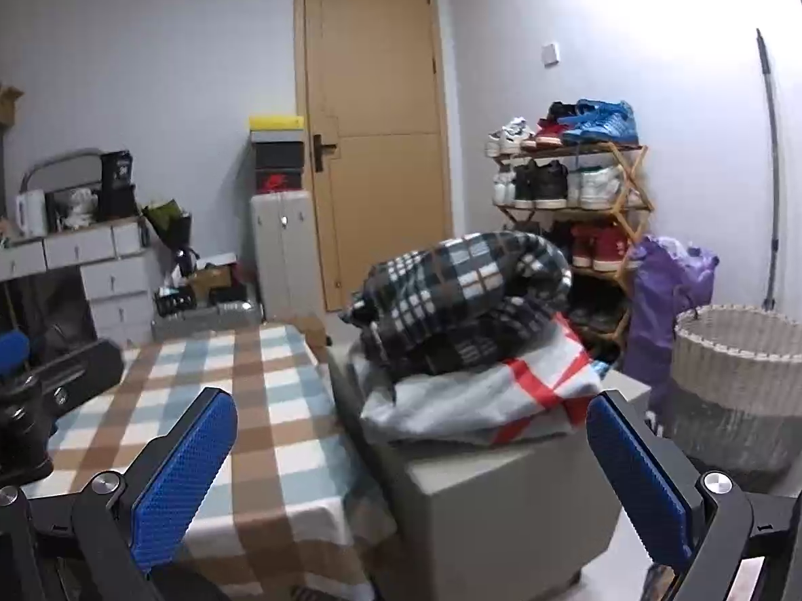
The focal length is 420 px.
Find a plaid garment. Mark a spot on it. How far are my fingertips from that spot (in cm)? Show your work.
Where the fingertips would meet: pixel (418, 384), depth ≈ 12.9 cm
Plaid garment: pixel (463, 302), depth ≈ 41.0 cm
Forward = object depth − fingertip depth = 41.0 − 12.9 = 28.1 cm
Right of the fingertips ≈ 4.7 cm
Down from the fingertips ≈ -0.3 cm
Straight-line distance = √(forward² + right² + down²) = √(28.1² + 4.7² + (-0.3)²) = 28.5 cm
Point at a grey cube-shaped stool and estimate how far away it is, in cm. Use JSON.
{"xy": [501, 526], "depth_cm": 41.5}
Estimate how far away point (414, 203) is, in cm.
248.1
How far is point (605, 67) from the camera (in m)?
1.370
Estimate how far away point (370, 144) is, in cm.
233.5
